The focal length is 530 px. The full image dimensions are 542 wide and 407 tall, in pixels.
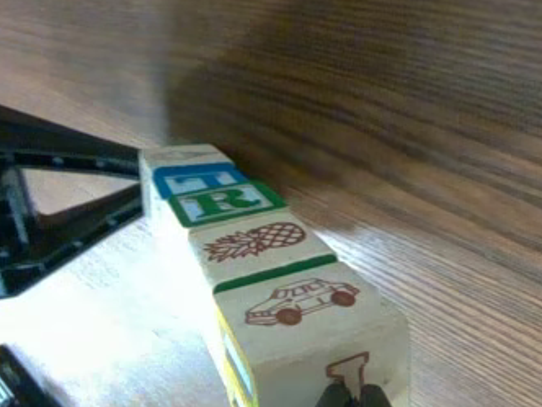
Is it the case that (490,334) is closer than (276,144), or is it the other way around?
(490,334)

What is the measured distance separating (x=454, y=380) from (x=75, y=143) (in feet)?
0.53

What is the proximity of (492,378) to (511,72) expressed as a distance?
0.09 meters

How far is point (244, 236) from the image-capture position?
5.32 inches

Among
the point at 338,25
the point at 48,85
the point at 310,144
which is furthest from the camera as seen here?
the point at 48,85

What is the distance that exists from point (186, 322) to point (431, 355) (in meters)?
0.15

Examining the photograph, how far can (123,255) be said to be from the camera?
1.055ft

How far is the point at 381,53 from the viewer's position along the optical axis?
0.509 feet

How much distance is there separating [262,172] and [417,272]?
0.250ft

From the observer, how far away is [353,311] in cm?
9.7

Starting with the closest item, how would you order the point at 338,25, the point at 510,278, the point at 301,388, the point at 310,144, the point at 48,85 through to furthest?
the point at 301,388
the point at 510,278
the point at 338,25
the point at 310,144
the point at 48,85

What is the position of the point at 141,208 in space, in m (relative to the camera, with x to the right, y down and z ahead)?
(-0.053, 0.002, 0.230)

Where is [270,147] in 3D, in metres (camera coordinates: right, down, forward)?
(0.000, -0.021, 0.202)

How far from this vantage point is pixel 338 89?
170 millimetres

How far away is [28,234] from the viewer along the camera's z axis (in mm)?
218

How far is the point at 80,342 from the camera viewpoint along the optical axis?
16.29 inches

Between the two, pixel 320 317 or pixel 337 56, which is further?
pixel 337 56

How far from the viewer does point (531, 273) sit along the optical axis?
0.13 meters

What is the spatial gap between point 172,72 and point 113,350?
21.2 centimetres

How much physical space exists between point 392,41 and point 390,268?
71mm

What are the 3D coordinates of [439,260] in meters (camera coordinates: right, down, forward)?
(0.051, 0.017, 0.155)

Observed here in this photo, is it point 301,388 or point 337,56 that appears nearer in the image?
point 301,388

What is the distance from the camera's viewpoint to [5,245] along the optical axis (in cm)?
21.1
